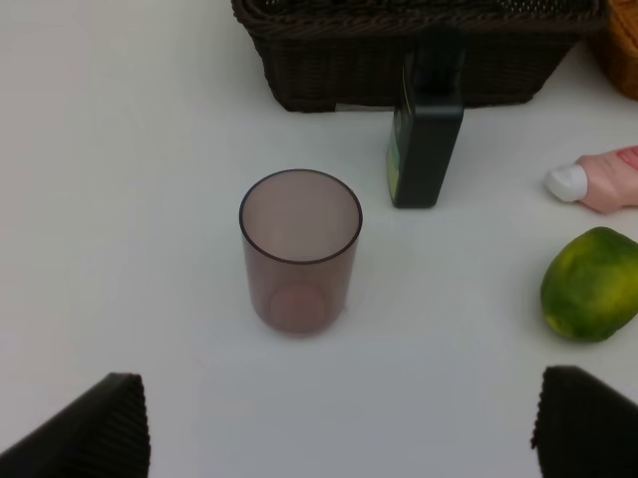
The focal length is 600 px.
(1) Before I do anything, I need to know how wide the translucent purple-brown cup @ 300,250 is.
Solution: 7.0 centimeters
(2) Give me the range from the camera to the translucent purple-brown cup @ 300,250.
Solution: 41.3 centimeters
